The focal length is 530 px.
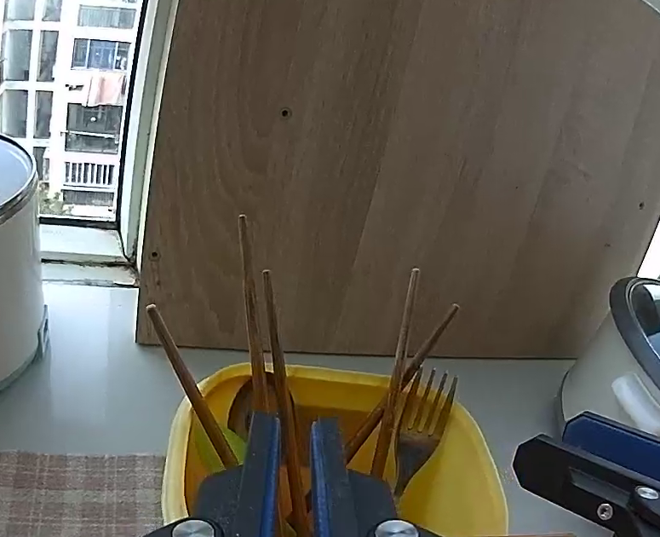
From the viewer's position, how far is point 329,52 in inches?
14.04

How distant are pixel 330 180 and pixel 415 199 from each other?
7.7 cm

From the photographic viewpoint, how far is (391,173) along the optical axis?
415 millimetres

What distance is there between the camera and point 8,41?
14.67 inches

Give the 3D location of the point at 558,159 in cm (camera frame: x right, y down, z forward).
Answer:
(21.6, -10.4, 45.7)

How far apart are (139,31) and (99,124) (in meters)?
0.100

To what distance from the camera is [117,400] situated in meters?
0.365

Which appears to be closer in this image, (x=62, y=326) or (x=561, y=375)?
(x=62, y=326)

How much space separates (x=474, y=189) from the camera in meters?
0.444

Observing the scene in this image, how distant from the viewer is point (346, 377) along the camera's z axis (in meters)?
0.253

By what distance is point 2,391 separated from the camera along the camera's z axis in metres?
0.329

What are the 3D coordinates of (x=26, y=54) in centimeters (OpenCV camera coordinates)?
(-26.7, -19.8, 38.6)

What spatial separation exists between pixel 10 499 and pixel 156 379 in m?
0.156

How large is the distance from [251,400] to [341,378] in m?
0.045

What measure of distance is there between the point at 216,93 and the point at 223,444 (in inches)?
9.59

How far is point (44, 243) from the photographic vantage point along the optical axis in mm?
461

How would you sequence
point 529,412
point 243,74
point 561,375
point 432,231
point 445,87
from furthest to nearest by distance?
point 561,375
point 529,412
point 432,231
point 445,87
point 243,74

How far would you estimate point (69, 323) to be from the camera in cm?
41.4

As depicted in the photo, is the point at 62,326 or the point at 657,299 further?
the point at 657,299

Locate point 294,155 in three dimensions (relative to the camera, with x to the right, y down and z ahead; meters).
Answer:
(-0.026, -0.084, 0.385)

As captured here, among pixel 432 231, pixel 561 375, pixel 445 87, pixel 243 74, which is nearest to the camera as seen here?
pixel 243 74

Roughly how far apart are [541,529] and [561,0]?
1.461ft

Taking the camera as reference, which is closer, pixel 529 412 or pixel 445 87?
pixel 445 87
